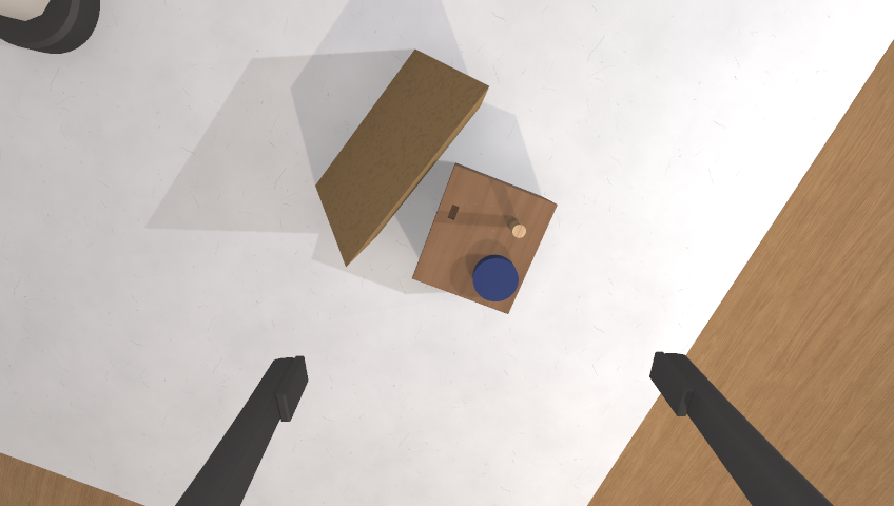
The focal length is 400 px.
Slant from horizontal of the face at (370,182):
57 degrees
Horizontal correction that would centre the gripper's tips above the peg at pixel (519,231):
3 centimetres
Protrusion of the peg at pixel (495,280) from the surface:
1 centimetre
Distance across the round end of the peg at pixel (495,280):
3 centimetres
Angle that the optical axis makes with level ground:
76 degrees
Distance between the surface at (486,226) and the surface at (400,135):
9 centimetres
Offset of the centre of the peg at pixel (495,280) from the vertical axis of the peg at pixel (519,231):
4 centimetres
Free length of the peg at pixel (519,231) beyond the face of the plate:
4 centimetres
